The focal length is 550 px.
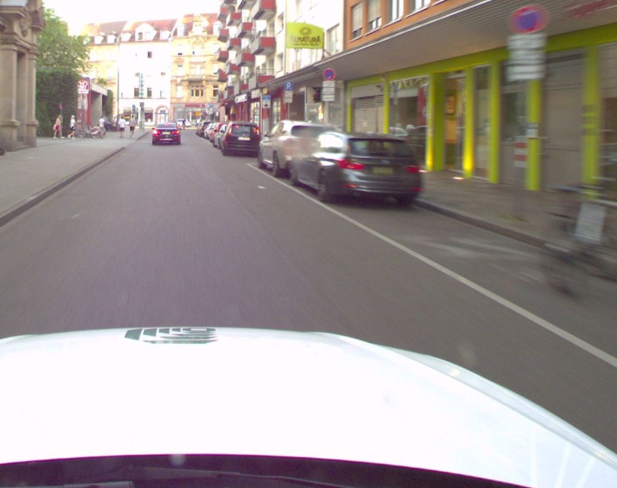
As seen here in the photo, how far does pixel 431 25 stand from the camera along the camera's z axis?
1417 cm

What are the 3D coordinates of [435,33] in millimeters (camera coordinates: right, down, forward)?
(3115, -5246, 14522)

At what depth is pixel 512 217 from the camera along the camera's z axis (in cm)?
1014

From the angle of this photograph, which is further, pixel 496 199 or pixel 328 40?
pixel 328 40

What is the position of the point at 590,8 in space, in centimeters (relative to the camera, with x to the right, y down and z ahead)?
(407, -350, 904)

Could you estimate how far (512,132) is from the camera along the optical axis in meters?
15.0

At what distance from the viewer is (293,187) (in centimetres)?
1371

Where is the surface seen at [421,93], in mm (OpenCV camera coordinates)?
(3881, -5362, 20932)

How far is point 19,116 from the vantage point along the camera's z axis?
73.6 ft

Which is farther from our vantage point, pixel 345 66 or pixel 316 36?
pixel 316 36

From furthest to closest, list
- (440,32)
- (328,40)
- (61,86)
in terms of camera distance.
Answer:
(61,86) > (328,40) > (440,32)

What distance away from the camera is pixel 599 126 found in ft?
38.6

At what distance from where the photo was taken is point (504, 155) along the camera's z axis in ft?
48.4

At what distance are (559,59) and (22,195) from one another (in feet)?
36.8

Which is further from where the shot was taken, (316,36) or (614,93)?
(316,36)

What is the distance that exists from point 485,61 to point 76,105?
3335 cm

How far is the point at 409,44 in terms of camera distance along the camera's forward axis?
637 inches

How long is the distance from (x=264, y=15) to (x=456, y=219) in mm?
34192

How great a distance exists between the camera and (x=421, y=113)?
21.1m

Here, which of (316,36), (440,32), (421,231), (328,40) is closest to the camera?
(421,231)

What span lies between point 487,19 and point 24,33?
712 inches

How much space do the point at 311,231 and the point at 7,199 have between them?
543cm

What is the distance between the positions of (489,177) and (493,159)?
426 millimetres
